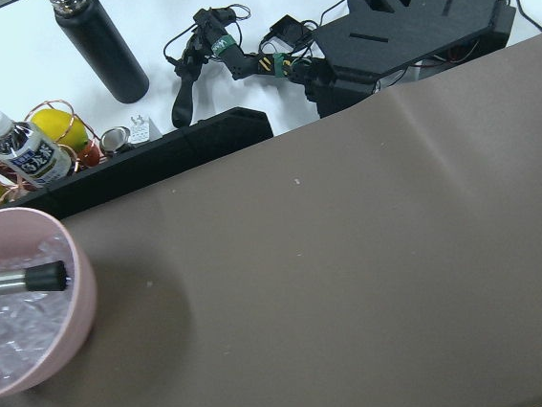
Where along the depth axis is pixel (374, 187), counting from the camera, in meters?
roughly 0.522 m
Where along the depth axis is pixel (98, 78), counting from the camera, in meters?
roughly 0.768 m
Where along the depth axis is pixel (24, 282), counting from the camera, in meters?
roughly 0.450 m
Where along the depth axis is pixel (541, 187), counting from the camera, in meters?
roughly 0.484 m
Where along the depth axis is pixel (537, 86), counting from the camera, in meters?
roughly 0.541 m
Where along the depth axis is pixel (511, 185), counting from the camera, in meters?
roughly 0.492 m
